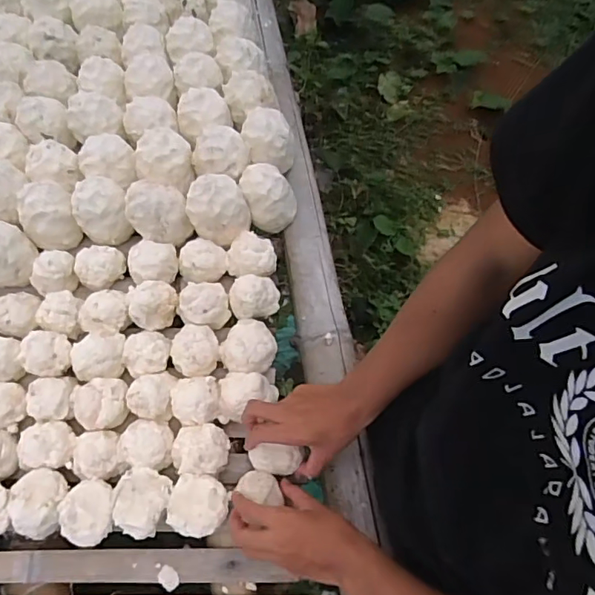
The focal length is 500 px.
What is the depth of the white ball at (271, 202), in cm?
78.9
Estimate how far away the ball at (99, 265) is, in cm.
76.6
